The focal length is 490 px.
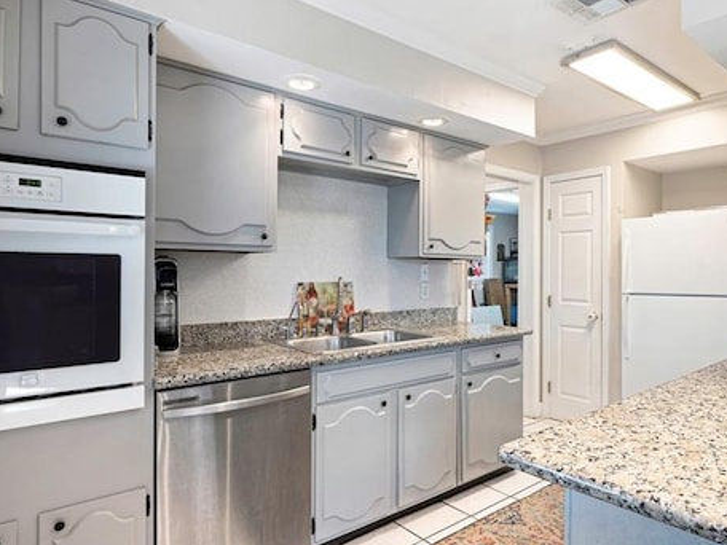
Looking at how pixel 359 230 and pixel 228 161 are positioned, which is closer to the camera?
pixel 228 161

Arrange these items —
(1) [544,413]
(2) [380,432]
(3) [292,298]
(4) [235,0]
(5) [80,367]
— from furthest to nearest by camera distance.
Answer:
1. (1) [544,413]
2. (3) [292,298]
3. (2) [380,432]
4. (4) [235,0]
5. (5) [80,367]

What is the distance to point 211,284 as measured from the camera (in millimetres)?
2477

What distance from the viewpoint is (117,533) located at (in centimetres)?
163

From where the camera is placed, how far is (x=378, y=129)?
2.69 m

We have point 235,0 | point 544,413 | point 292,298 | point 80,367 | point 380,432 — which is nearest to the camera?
point 80,367

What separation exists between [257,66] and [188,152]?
456 mm

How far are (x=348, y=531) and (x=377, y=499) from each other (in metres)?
0.19

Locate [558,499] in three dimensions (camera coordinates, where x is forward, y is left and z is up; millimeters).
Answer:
(2587, -1072, -1245)

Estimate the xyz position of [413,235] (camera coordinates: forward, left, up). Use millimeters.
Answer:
(2971, -311, 225)

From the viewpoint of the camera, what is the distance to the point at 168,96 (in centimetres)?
205

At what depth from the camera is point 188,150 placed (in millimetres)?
2093

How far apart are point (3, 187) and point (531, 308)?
3.81m

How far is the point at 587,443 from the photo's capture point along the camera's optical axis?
973 millimetres

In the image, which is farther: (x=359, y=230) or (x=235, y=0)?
(x=359, y=230)

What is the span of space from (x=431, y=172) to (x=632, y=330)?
1935 mm

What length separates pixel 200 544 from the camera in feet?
5.92

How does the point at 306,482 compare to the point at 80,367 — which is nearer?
the point at 80,367

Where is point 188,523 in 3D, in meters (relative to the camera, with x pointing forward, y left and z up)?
(1.78, 0.63, -0.91)

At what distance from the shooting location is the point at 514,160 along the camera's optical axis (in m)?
4.07

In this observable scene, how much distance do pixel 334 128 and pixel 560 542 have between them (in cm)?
227

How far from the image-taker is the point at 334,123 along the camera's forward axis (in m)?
2.51

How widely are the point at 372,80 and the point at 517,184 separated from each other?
2.42 meters
